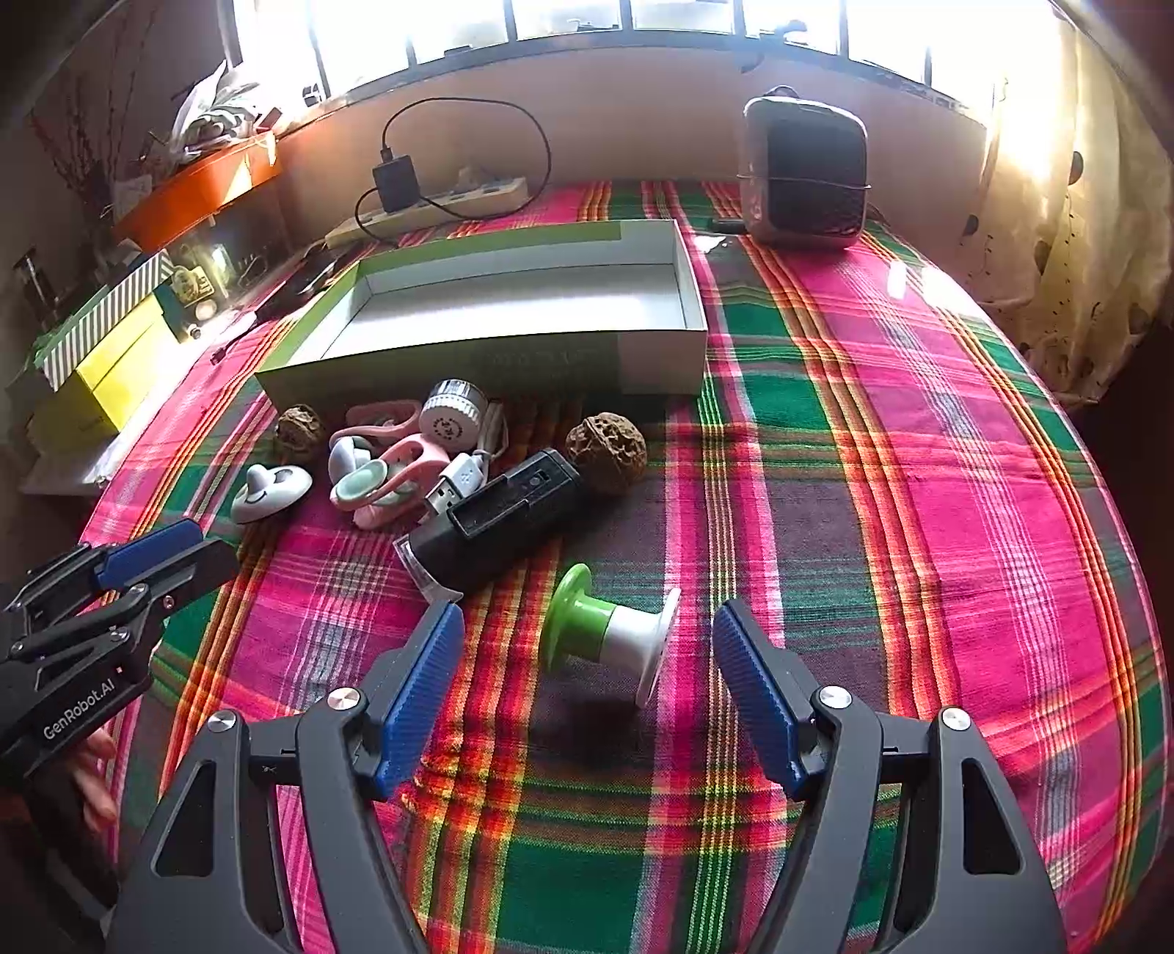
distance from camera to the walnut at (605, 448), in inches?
6.1 in from the camera.
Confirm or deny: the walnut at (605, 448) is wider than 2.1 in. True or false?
false
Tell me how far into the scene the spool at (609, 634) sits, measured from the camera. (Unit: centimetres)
The spool at (609, 634) sits about 11.1 cm away.
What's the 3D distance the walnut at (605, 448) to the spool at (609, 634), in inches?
Estimated: 2.6 in.
